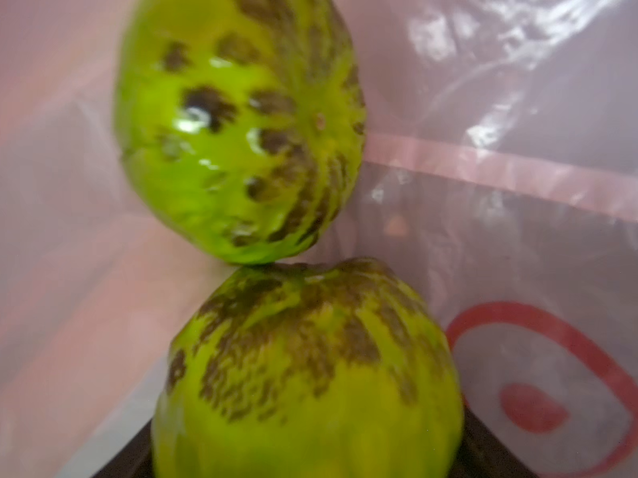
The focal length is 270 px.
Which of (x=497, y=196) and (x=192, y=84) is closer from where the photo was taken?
(x=192, y=84)

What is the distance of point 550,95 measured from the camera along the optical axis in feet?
0.281

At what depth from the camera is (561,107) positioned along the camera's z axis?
0.085 meters

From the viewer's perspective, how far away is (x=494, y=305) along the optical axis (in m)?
0.092

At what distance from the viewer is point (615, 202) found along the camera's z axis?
8.0cm

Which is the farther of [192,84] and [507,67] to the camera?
[507,67]

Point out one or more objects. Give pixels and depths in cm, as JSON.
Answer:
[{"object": "plastic bag", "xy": [552, 136], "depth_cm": 8.6}]

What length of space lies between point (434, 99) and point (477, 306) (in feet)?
0.233

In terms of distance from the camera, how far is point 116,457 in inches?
2.36

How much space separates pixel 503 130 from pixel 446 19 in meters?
0.045

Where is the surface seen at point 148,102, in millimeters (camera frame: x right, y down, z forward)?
(-36, -27, 54)

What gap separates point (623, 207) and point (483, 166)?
1.45 inches

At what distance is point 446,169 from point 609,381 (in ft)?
0.242

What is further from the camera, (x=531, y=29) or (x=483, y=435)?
(x=531, y=29)

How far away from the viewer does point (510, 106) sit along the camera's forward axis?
90mm

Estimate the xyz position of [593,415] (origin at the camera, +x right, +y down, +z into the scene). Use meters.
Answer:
(0.079, 0.047, 0.081)

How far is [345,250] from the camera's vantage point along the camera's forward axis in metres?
0.114

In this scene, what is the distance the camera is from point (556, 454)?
3.31 inches
